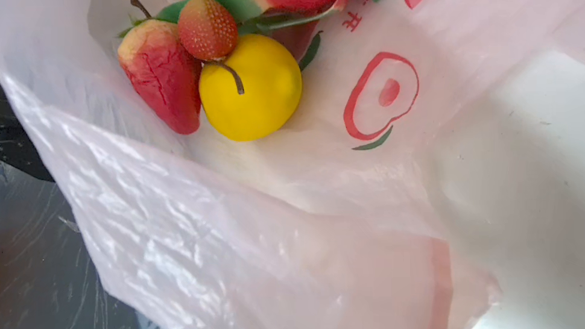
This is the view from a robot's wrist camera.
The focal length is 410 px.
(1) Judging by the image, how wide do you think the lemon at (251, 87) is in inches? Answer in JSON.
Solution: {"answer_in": 2.7}
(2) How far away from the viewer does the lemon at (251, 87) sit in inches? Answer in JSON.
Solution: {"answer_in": 10.2}
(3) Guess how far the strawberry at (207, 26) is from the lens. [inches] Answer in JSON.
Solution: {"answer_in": 9.5}
